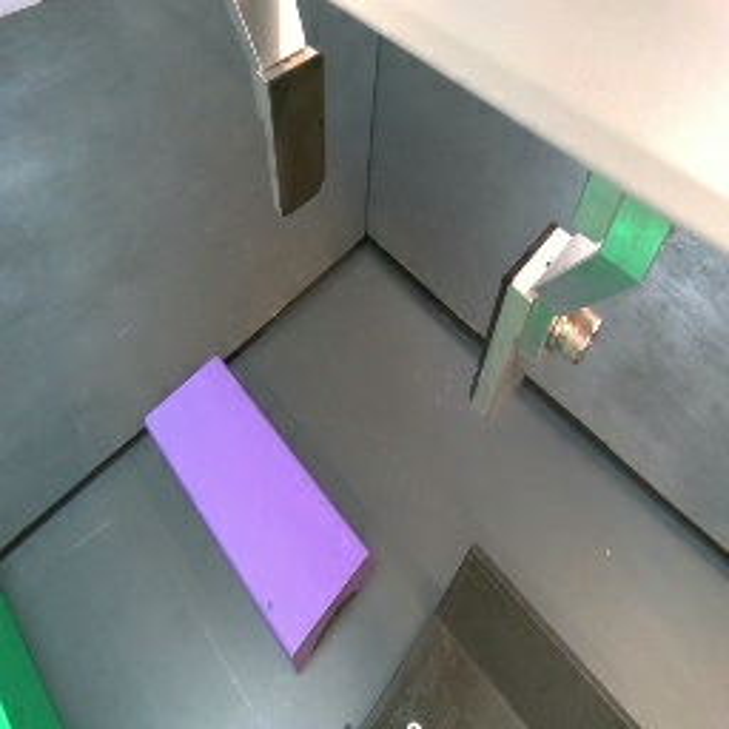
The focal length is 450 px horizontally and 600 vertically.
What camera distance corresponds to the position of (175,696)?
9.74 inches

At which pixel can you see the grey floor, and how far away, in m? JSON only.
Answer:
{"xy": [308, 365], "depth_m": 0.352}

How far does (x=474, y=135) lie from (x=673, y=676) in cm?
30.5

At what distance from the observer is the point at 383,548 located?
286 mm

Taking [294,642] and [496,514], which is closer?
[294,642]

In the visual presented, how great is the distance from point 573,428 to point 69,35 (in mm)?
399

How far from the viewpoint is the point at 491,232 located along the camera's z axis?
35.1 centimetres

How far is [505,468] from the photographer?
31.1 cm

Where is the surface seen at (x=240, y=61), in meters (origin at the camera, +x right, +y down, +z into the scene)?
(-0.090, -0.178, 0.343)

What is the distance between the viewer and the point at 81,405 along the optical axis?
297 millimetres

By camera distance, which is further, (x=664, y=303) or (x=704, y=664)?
(x=664, y=303)

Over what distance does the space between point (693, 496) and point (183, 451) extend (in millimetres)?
324

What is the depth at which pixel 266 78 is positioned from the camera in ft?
0.508

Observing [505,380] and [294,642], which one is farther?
[294,642]

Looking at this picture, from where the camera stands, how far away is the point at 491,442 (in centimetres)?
32.1

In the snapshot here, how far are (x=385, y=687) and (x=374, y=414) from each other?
0.137 m

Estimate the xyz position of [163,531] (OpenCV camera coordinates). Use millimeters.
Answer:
(-126, 81, 291)

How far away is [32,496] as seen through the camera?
0.284 meters
